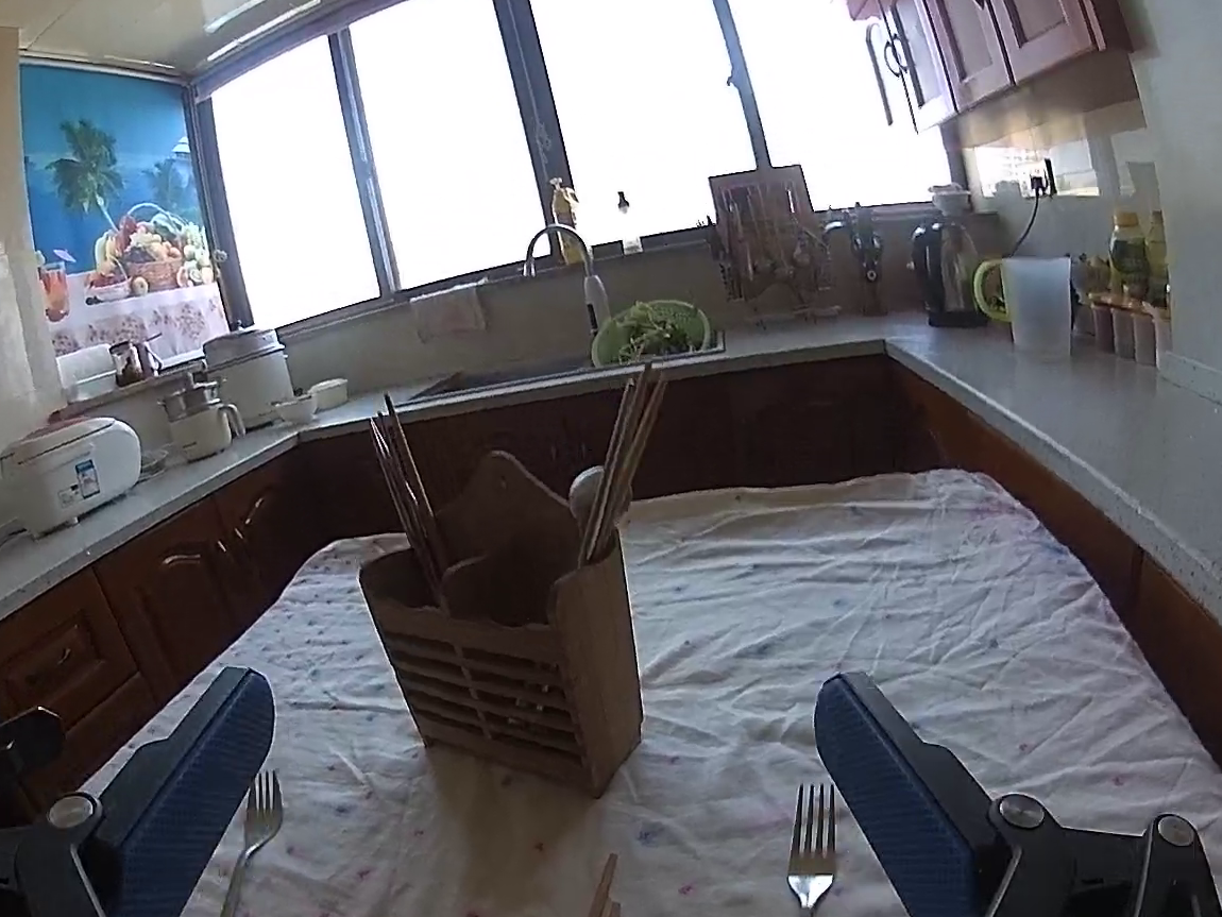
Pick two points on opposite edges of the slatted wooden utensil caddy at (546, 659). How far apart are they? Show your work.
True size ≈ 18.8 cm
Opposite edges: (405, 549), (639, 732)
Apparent size = √((639 − 405)² + (732 − 549)²) = 297 px
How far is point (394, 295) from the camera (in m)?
2.186
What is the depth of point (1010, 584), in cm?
41.0
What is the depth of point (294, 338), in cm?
218.9
